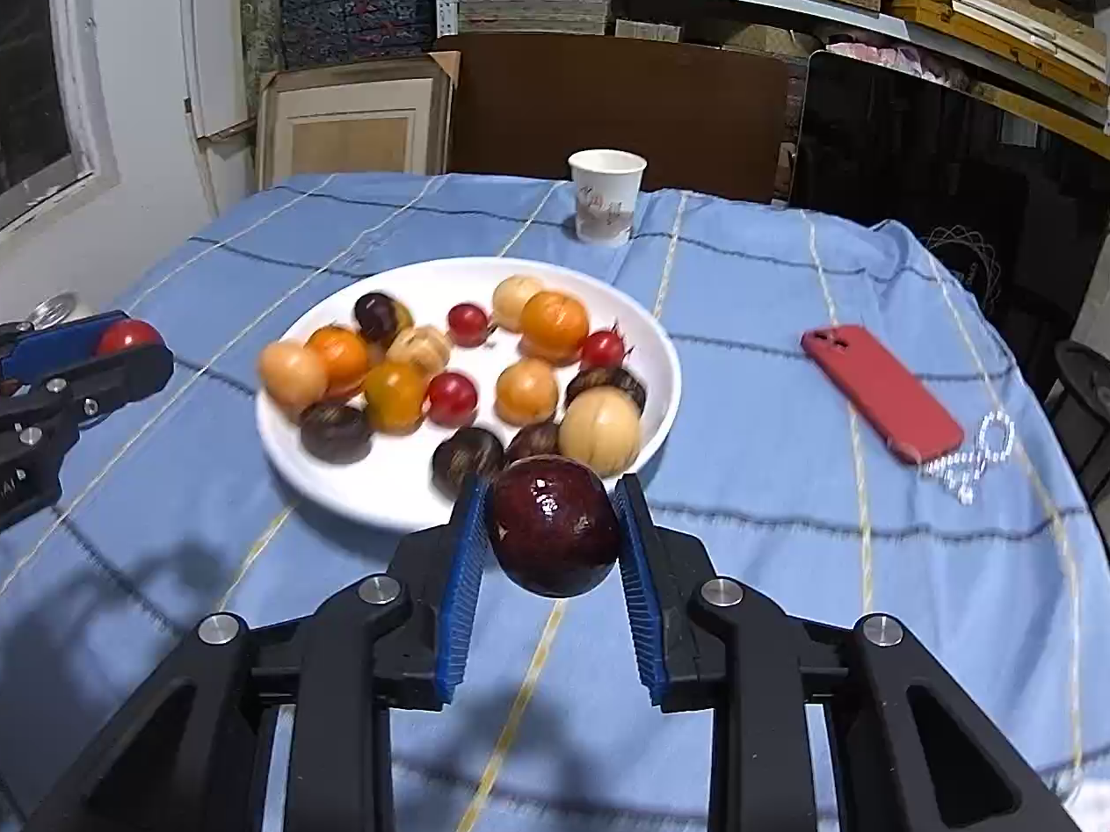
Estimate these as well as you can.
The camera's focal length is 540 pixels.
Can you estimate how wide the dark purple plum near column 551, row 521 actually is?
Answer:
1.0 inches
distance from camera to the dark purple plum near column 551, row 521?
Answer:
4.1 inches
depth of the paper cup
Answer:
18.5 inches
